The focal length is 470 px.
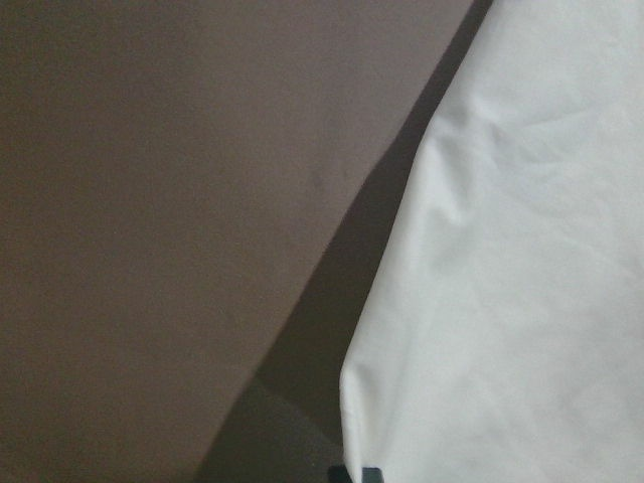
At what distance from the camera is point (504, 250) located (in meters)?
0.208

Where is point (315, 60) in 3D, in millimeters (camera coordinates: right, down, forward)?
(-3, -79, 201)

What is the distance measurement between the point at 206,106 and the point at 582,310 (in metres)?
0.190

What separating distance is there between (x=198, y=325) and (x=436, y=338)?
0.329ft

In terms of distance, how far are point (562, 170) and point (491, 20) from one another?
0.247 ft

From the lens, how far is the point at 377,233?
205mm

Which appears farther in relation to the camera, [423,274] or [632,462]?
[632,462]

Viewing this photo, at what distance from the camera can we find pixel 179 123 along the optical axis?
193mm

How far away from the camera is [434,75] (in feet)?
0.681

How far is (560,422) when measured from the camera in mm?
212

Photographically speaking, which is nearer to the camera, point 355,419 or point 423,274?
point 355,419

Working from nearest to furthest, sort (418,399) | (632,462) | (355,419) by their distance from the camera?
(355,419) < (418,399) < (632,462)

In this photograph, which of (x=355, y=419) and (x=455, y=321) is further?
(x=455, y=321)

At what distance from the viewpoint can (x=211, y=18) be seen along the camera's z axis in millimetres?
195

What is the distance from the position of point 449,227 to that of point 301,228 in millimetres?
63

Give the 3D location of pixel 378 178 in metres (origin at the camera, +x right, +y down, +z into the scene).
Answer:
(0.025, -0.029, 0.205)

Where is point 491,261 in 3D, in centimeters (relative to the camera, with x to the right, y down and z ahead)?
(7.5, 0.7, 20.7)

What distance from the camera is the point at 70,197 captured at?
18.8 centimetres

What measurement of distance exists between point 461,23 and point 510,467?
0.652 ft

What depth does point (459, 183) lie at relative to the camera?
0.202m

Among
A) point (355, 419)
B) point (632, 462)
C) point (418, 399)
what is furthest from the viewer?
point (632, 462)

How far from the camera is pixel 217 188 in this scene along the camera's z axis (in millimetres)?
196

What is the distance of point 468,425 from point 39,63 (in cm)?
23.2
